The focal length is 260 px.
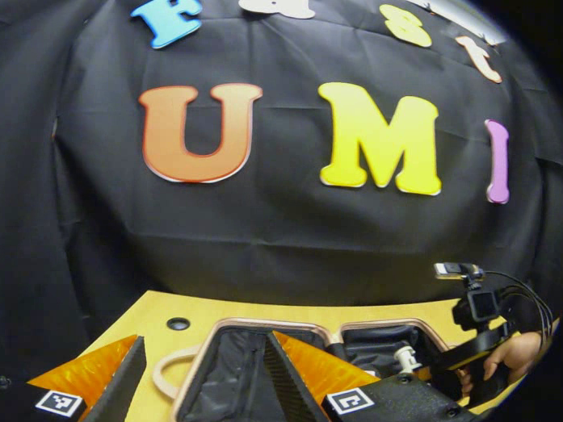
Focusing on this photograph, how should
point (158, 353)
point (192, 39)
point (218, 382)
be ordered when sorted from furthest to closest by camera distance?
point (192, 39), point (158, 353), point (218, 382)

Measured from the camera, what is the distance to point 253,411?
230 mm

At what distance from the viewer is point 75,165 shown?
485 millimetres

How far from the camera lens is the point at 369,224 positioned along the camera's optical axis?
588mm

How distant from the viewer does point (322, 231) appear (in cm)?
58.3

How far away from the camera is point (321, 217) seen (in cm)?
57.9

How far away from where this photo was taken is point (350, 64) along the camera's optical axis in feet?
1.842

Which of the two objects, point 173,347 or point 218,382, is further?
point 173,347

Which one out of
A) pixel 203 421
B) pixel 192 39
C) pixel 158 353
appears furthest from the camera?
pixel 192 39

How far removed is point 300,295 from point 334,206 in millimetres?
254

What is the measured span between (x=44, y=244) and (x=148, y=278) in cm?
29.9

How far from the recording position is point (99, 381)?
0.061 meters

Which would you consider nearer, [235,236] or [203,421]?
[203,421]

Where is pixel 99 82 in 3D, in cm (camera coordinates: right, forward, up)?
(-44.8, 47.9, 41.7)

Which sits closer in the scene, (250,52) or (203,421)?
(203,421)

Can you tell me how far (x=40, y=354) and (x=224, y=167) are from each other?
76.1 centimetres

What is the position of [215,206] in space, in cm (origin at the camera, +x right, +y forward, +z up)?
(-14.8, 56.1, 1.3)

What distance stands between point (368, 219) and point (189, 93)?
1.788ft

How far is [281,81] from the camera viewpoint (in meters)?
0.555

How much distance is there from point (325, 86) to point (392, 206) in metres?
0.358

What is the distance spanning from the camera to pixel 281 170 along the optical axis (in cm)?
56.6

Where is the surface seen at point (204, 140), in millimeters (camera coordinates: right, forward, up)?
(-167, 549, 186)

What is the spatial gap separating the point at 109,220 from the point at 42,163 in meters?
0.253
